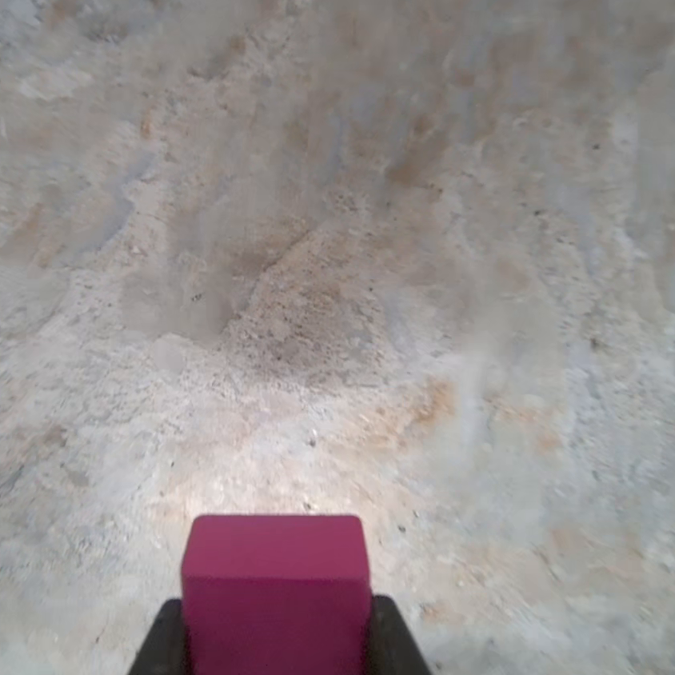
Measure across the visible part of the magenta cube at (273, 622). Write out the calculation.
True size ≈ 2.9 cm
Endpoints: (184, 622), (367, 624)
Size in pixels = √((367 - 184)² + (624 - 622)²) = 183 px
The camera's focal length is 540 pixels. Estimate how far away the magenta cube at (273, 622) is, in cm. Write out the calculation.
Depth = focal length × true size / size in pixels = 540 × 2.9 / 183 = 8.6 cm
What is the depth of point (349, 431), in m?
0.150
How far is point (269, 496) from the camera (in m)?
0.154
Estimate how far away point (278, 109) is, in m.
0.131
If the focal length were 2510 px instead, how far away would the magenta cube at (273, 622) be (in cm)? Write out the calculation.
Depth = focal length × true size / size in pixels = 2510 × 2.9 / 183 = 39.8 cm
